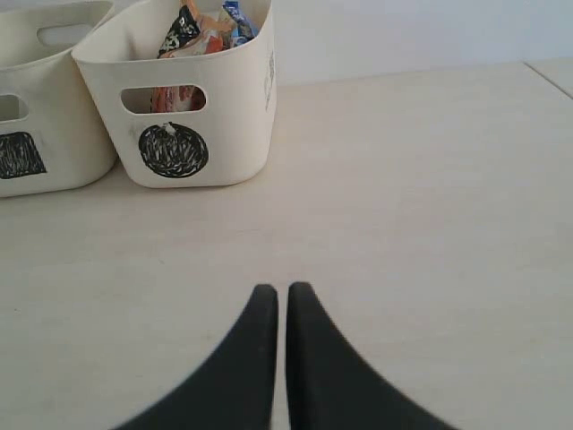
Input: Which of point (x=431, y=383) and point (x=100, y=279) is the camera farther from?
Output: point (x=100, y=279)
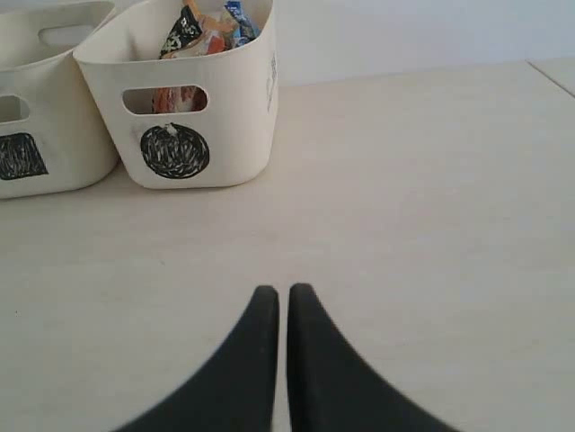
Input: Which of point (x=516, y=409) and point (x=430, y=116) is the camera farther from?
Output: point (x=430, y=116)
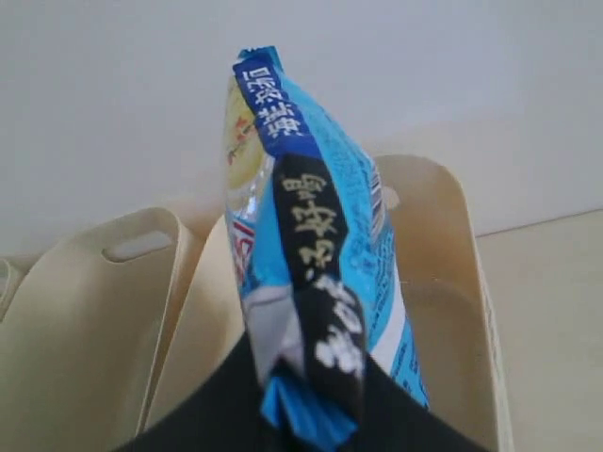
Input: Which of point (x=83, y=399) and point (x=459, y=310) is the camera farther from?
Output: point (x=83, y=399)
